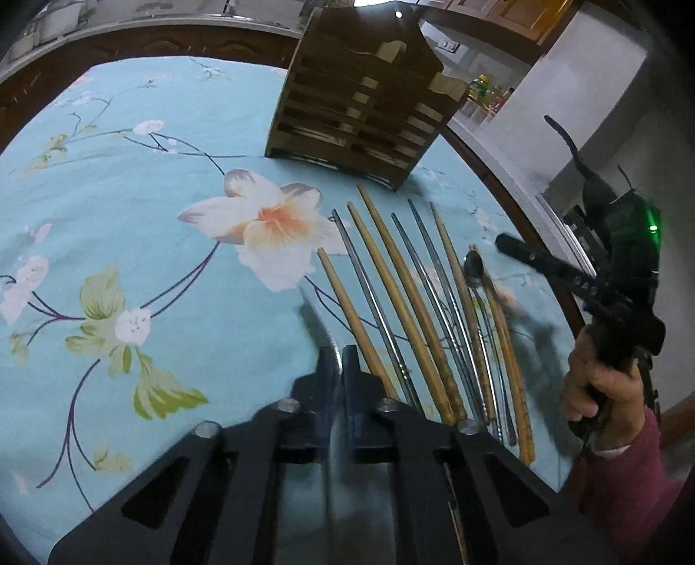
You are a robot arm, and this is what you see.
how far is pixel column 488, row 410 from the floral tablecloth seen at column 130, row 244 in real life
Reply in plain English.

Best guess: 253 mm.

Locate a spoon and estimate the distance from the camera (mm).

column 474, row 267, 231 mm

